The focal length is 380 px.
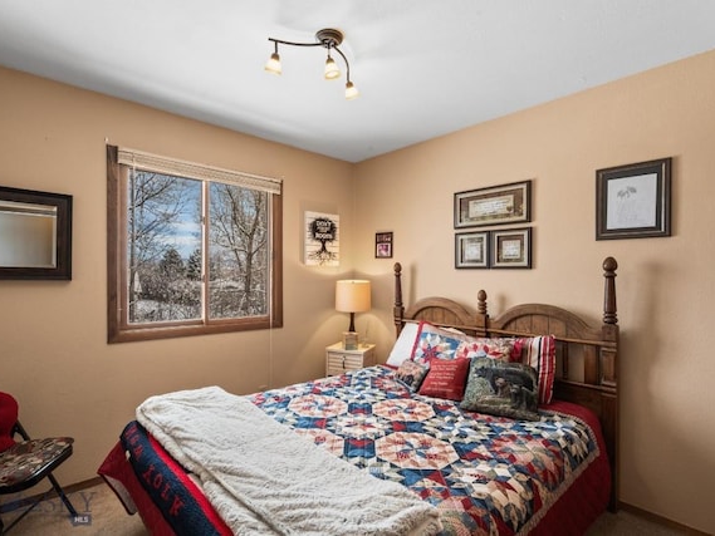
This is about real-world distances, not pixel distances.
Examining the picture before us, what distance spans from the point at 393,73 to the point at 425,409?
78.9 inches

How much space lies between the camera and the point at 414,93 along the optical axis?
2553 mm

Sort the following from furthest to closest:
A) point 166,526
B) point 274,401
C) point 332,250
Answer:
point 332,250, point 274,401, point 166,526

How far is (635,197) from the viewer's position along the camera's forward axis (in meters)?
2.30

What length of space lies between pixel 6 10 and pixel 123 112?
894 mm

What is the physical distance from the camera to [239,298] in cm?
327

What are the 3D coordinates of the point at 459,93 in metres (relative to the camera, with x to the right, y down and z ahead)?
(0.68, -1.17, 2.55)

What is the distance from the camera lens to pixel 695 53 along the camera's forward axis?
2.11m

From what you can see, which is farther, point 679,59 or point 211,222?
point 211,222

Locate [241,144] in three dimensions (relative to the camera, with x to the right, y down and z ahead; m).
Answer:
(-1.00, -1.06, 3.23)

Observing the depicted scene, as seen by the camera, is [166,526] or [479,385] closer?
[166,526]

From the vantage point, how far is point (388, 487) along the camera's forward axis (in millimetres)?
1323

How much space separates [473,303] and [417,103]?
1.58 m

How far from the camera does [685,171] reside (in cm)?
215

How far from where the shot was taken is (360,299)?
365 centimetres

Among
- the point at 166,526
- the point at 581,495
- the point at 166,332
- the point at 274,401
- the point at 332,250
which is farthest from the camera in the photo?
the point at 332,250

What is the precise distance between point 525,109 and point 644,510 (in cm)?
266

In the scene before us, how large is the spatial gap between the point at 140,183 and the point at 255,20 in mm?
1548

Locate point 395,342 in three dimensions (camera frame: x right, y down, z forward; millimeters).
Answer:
(356, 711, 3637)

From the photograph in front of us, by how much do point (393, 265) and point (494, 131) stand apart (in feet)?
4.75

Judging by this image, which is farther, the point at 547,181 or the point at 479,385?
the point at 547,181

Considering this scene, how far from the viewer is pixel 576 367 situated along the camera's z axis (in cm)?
249

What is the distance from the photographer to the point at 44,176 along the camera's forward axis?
7.50ft
